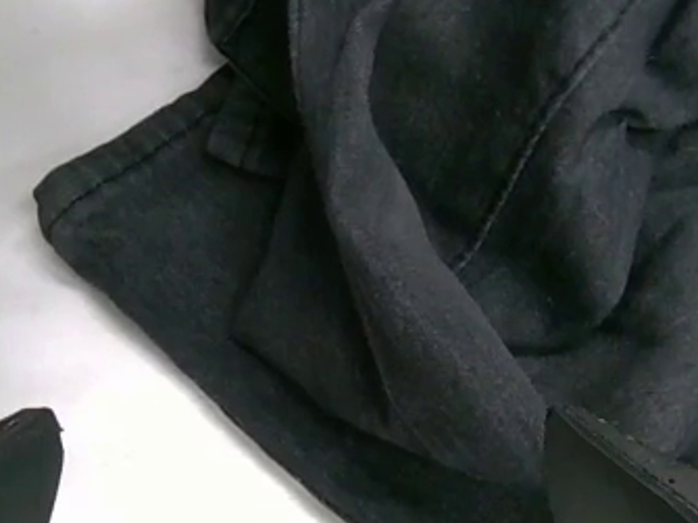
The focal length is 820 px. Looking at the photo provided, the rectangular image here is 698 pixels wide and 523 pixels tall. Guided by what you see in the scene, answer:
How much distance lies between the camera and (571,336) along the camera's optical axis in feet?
0.789

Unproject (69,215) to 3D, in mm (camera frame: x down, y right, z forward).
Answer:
(-16, -97, 282)

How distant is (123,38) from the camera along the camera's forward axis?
0.334m

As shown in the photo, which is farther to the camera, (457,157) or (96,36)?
(96,36)

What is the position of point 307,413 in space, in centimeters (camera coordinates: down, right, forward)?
(4.8, -1.3, 25.3)

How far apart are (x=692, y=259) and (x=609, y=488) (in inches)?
5.63

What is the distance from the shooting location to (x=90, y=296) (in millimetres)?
279

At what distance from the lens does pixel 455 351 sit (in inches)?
8.56

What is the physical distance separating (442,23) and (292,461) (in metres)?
0.136

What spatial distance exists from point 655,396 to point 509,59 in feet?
0.330

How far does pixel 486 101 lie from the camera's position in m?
0.238

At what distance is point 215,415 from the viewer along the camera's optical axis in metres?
0.256

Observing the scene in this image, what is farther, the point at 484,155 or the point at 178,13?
the point at 178,13

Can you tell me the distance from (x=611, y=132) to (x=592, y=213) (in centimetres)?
2.4

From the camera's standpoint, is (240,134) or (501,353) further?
(240,134)

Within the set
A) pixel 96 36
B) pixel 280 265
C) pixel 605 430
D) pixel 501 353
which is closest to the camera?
pixel 605 430

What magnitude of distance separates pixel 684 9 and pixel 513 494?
144 mm

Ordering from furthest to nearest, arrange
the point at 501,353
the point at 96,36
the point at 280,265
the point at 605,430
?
1. the point at 96,36
2. the point at 280,265
3. the point at 501,353
4. the point at 605,430

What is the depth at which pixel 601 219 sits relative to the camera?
9.06 inches

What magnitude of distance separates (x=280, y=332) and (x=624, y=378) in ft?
0.340

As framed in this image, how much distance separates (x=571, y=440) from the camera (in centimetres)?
13.2

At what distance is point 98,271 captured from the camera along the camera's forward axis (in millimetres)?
277

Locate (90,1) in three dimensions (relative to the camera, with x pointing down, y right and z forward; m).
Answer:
(-0.107, -0.107, 0.345)
